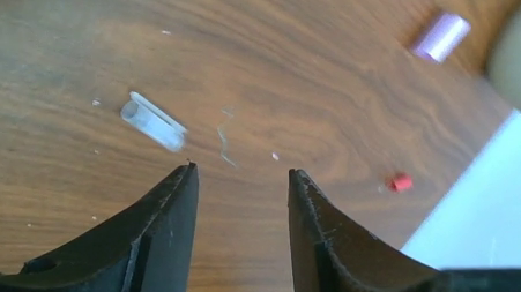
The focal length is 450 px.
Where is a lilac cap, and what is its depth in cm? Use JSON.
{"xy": [449, 29], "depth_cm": 34.9}
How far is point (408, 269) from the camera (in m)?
0.071
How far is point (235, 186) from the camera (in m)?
0.321
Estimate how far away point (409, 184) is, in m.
0.512
